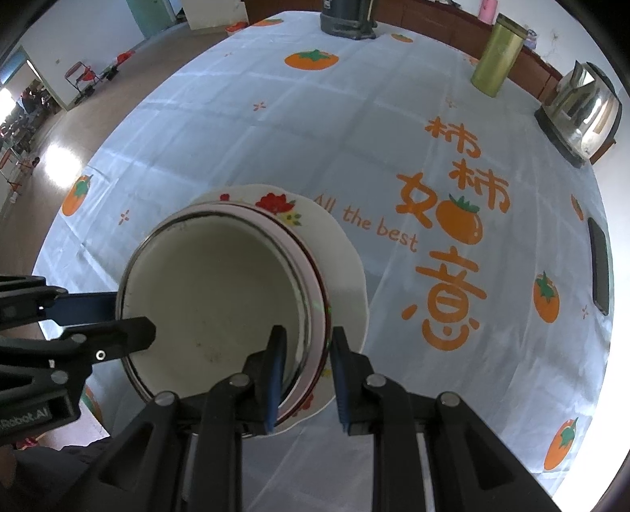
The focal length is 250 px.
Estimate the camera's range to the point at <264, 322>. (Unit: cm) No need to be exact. The camera is 14 cm from the point at <264, 322>.
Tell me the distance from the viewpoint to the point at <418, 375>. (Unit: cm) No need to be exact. Somewhere near 17 cm.
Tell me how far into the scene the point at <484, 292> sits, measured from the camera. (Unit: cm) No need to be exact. The depth is 19 cm.
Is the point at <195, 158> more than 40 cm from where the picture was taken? No
